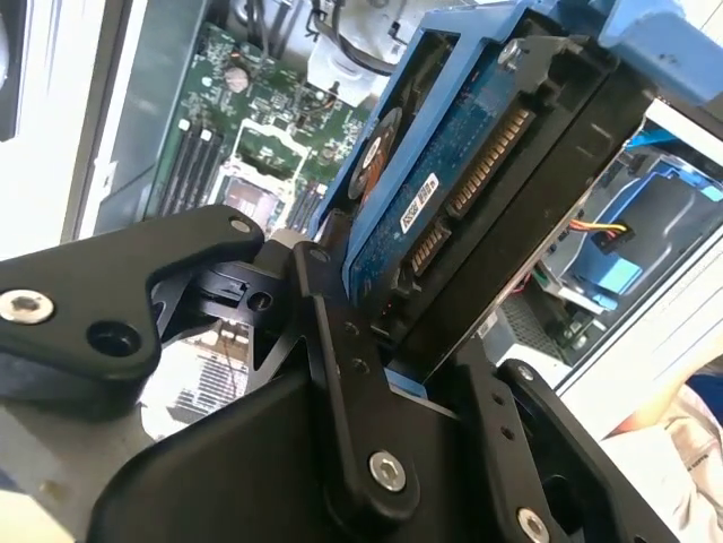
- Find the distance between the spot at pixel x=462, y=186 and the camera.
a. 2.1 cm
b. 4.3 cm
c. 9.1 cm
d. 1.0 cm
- c
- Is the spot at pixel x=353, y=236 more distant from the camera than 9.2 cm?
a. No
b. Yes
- b
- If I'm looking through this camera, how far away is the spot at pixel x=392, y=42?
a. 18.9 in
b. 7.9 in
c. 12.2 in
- c
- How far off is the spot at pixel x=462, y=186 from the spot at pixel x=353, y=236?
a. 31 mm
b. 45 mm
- b
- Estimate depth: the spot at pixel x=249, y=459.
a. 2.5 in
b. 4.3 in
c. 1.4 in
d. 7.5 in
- a
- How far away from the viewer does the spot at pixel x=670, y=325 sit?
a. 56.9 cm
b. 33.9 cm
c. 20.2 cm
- a
